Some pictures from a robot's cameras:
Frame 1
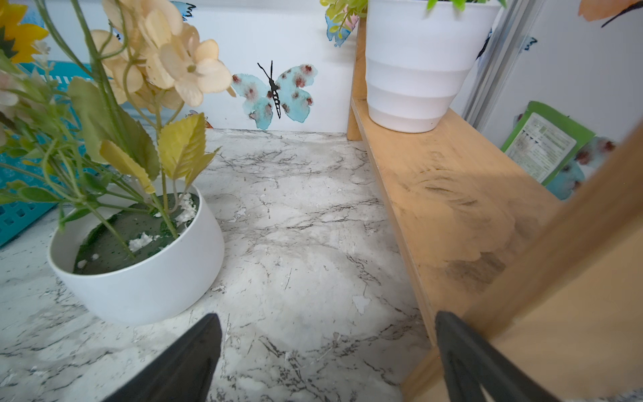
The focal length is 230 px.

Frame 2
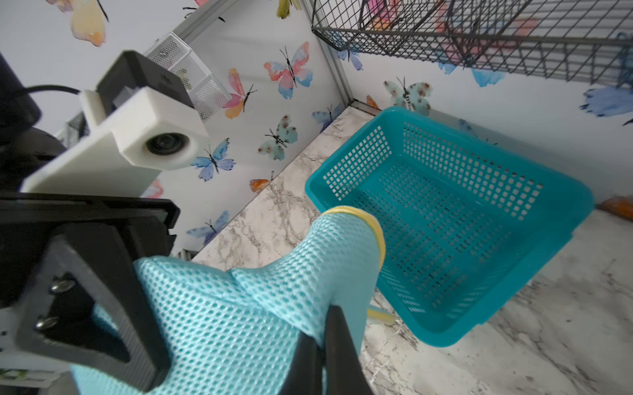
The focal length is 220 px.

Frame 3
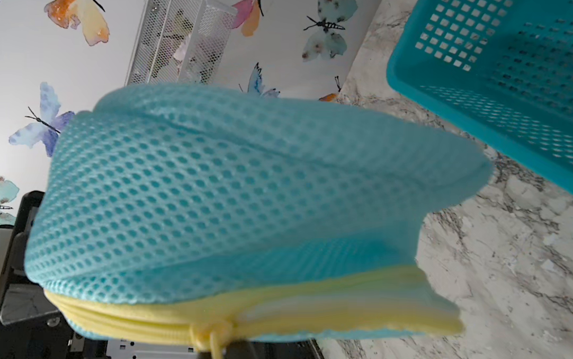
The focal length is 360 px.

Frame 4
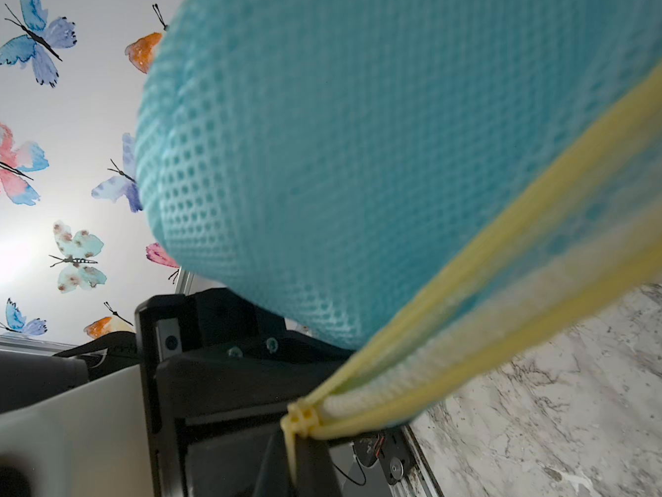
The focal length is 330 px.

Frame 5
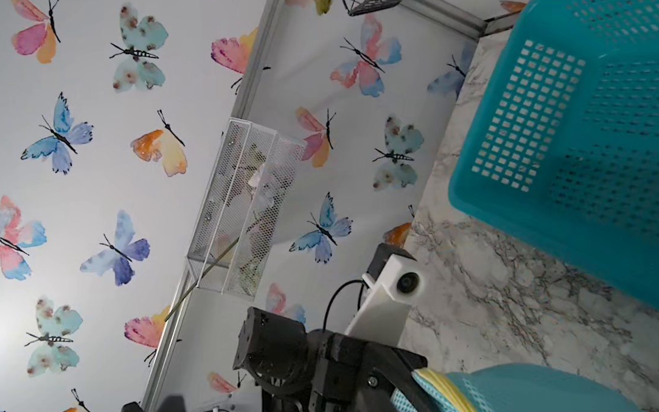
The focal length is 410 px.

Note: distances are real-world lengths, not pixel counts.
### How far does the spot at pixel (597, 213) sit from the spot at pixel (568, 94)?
Approx. 15.1 cm

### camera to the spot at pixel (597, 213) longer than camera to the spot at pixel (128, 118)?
No

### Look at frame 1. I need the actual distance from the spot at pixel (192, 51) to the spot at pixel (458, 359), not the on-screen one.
Approx. 21.3 cm

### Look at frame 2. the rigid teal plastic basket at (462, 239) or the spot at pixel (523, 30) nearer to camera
The spot at pixel (523, 30)

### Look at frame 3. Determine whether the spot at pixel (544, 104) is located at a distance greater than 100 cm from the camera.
No

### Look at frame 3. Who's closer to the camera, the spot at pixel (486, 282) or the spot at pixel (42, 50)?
The spot at pixel (486, 282)

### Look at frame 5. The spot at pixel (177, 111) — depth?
Approx. 75.0 cm

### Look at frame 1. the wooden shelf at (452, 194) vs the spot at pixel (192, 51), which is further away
The wooden shelf at (452, 194)

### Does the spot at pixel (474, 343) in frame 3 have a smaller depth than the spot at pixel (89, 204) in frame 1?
No

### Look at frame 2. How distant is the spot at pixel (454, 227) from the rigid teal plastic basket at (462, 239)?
Approx. 2.3 cm

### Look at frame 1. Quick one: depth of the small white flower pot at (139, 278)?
Approx. 14.4 cm

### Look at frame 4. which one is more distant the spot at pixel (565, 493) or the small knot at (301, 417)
The spot at pixel (565, 493)

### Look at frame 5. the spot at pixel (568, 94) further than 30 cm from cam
Yes

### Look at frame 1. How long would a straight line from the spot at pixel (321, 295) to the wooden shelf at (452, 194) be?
Approx. 14.1 cm

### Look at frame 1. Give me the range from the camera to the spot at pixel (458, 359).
Approx. 8.3 cm

